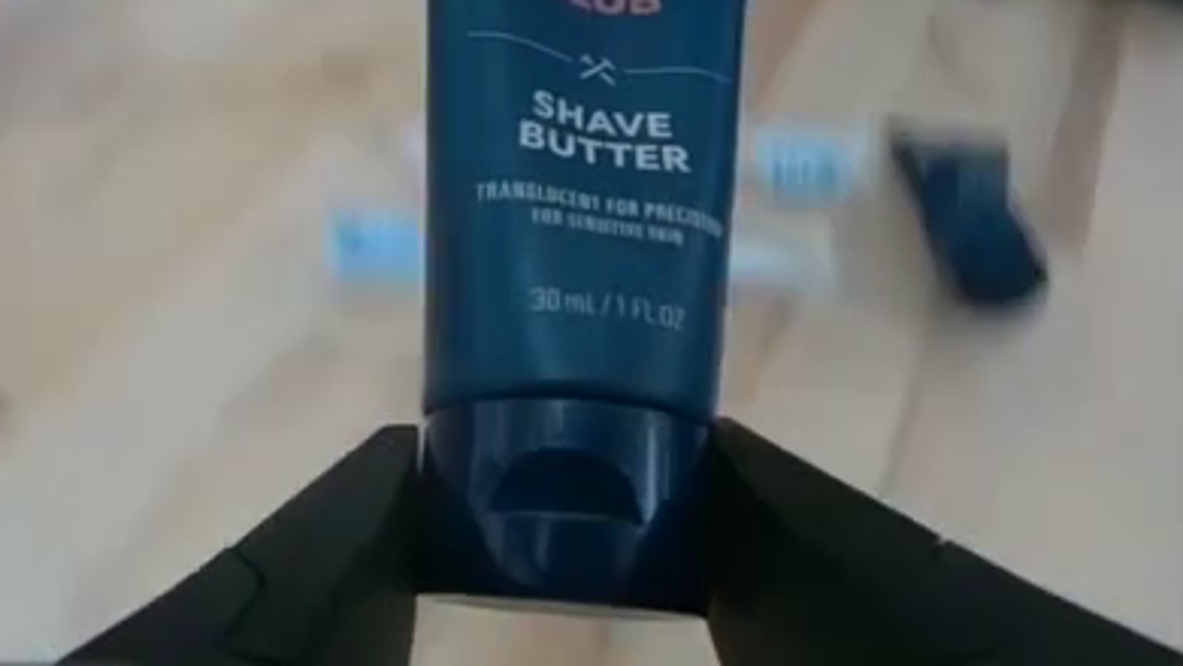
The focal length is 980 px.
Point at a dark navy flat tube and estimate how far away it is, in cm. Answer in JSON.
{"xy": [579, 86], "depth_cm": 9.6}
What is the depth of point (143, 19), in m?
0.390
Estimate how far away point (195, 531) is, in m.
0.261
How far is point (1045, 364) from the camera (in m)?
0.334
